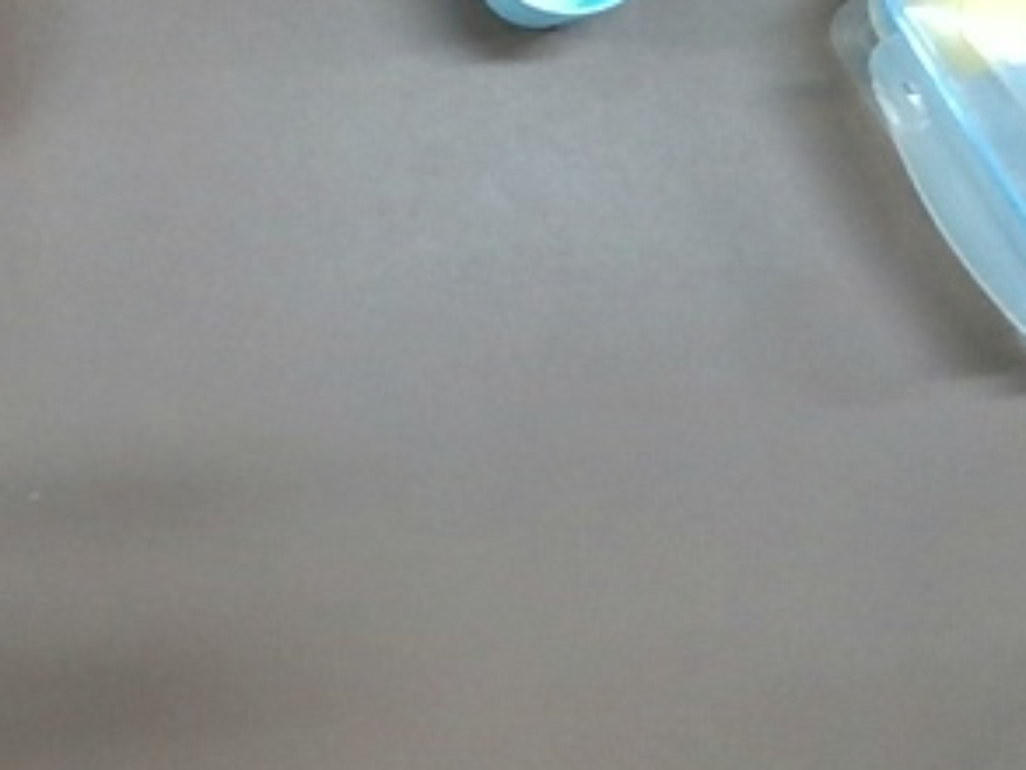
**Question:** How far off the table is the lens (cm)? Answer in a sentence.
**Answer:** The camera is at 60.0 cm.

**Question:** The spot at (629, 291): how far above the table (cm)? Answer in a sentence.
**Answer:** It's 0.0 cm up.

